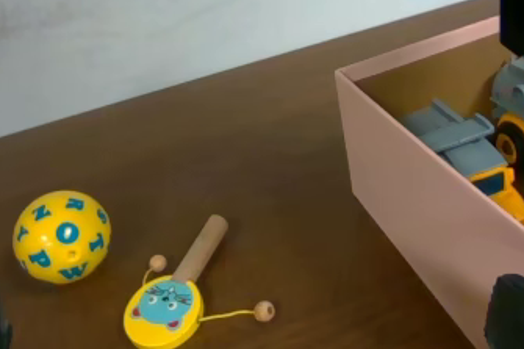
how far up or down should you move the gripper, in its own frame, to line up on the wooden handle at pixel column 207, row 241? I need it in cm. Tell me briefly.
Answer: The gripper should go 15.4 centimeters down.
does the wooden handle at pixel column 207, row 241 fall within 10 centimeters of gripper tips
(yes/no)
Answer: no
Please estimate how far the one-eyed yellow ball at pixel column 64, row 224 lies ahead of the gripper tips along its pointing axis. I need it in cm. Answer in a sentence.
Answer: The along-axis distance from the fingertips to the one-eyed yellow ball at pixel column 64, row 224 works out to 19.8 centimeters.
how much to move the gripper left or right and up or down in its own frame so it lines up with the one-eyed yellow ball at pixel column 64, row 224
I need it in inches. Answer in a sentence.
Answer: Move the gripper 4.8 inches to the left and 5.2 inches down.
